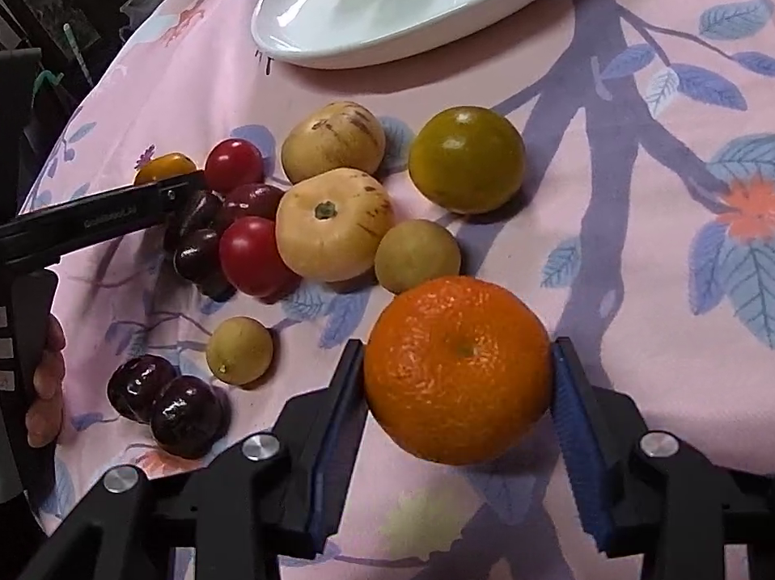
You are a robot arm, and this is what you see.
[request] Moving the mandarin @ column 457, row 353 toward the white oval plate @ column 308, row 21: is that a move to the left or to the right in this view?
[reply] left
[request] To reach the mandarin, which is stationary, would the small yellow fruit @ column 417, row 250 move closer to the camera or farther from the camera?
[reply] closer
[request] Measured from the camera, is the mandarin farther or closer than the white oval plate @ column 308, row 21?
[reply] closer
